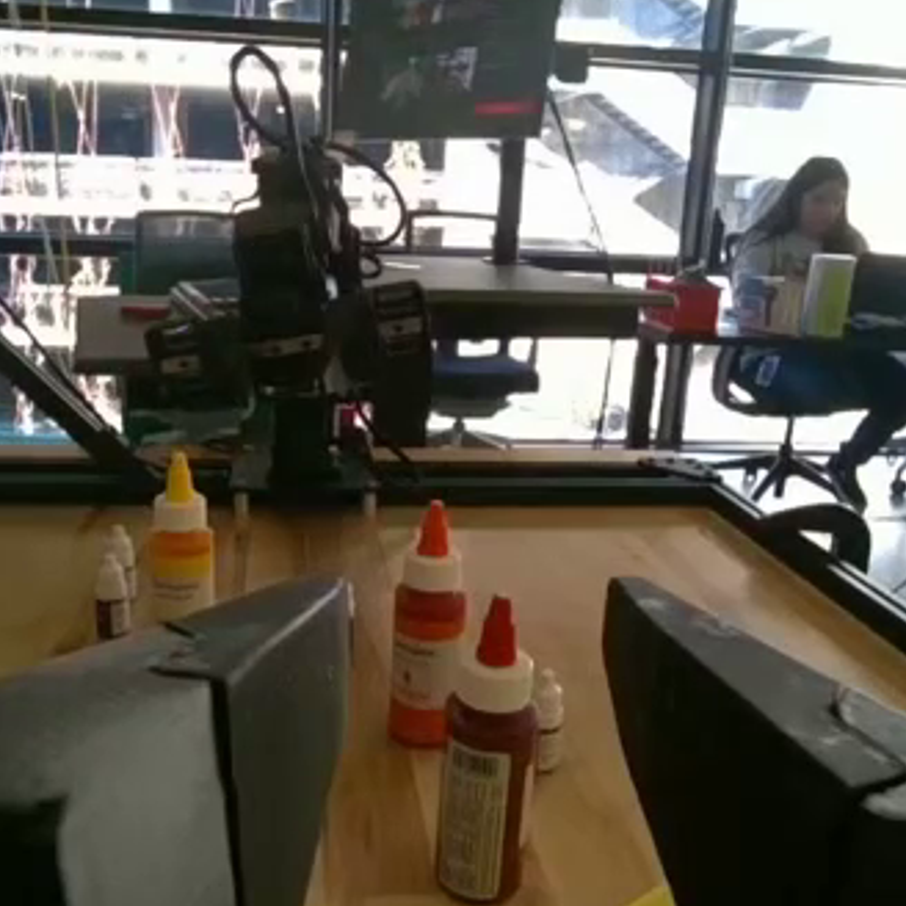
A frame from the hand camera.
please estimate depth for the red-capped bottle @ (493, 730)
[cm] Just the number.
31.9
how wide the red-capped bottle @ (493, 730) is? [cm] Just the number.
3.1
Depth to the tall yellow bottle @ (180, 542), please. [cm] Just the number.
47.8
